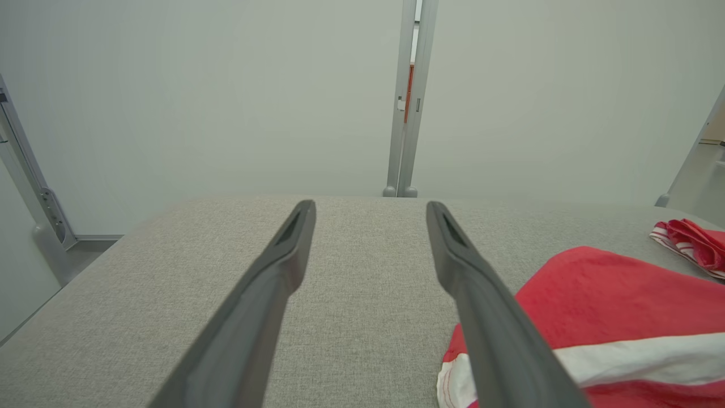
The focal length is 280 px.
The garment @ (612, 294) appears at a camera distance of 209 mm.
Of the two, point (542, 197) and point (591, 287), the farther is point (542, 197).
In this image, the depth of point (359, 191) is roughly 847 mm.
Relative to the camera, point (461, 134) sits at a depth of 784 mm.
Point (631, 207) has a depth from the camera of 540 mm.
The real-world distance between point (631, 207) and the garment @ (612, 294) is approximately 487 mm.
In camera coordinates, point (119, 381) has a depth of 209 mm.
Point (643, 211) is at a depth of 523 mm.
